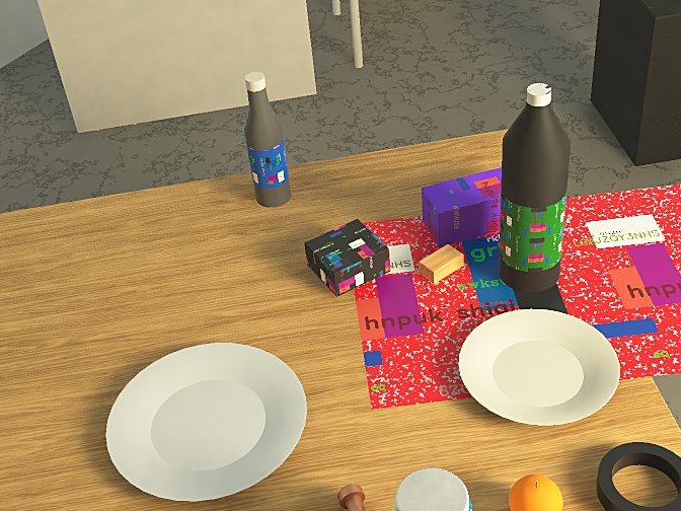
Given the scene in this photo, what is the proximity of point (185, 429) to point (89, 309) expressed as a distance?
0.992 ft

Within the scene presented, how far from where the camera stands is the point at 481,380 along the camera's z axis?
1.294m

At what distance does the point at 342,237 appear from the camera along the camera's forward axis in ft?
4.863

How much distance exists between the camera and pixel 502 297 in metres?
1.424

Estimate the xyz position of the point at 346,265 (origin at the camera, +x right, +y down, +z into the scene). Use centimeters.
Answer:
(0.8, 1.4, 143.4)

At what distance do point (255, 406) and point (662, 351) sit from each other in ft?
1.783

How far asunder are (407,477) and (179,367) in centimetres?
43.2

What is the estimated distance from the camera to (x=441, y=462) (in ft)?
3.984

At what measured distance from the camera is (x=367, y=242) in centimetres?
146.8

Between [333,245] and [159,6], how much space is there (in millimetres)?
1580

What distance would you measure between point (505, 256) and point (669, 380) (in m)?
0.854

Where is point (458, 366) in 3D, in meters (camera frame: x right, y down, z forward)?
(0.159, 0.149, 1.331)

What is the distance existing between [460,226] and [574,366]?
299mm

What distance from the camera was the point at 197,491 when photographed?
46.93 inches

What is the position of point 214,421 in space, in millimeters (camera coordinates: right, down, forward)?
(-166, 218, 1288)

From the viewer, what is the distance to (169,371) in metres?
1.350

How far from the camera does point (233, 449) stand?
4.100ft

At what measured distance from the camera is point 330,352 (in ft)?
4.496
